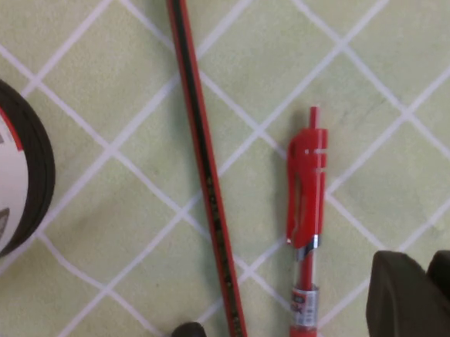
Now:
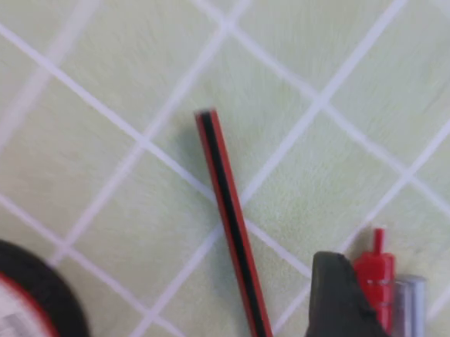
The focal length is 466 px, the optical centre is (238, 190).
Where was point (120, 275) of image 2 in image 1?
[85, 112]
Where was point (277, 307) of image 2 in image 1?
[222, 153]
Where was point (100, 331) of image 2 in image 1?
[65, 161]
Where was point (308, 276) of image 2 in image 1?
[252, 127]
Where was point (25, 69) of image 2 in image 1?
out of view
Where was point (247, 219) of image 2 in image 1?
[202, 72]
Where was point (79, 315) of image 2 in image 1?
[47, 141]
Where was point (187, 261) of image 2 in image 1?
[147, 105]
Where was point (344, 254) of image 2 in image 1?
[283, 111]
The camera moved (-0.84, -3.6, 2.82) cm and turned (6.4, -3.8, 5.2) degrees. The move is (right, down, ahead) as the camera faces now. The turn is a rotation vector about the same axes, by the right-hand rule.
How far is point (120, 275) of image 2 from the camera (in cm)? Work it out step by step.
In image 1: (85, 112)
Lens distortion: small
With the camera's turn undone = (85, 112) rotated by (-6.4, 3.8, -5.2) degrees = (116, 178)
Parallax in y = 178 - 275 = -97 px
Pixels from centre = 178 - 190 = -12 px
Depth = (focal length * move down - pixels from centre * move ahead) / parallax = (466 * (-3.6) - (-12) * 2.82) / (-97) = (-1677.6 - (-33.84)) / (-97) = -1643.76 / (-97) = 16.9 cm
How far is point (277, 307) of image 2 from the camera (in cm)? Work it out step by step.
In image 1: (222, 153)
Lens distortion: small
With the camera's turn undone = (222, 153) rotated by (-6.4, 3.8, -5.2) degrees = (252, 205)
Parallax in y = 205 - 307 = -102 px
Pixels from centre = 205 - 190 = 15 px
Depth = (focal length * move down - pixels from centre * move ahead) / parallax = (466 * (-3.6) - 15 * 2.82) / (-102) = (-1677.6 - 42.3) / (-102) = -1719.9 / (-102) = 16.9 cm
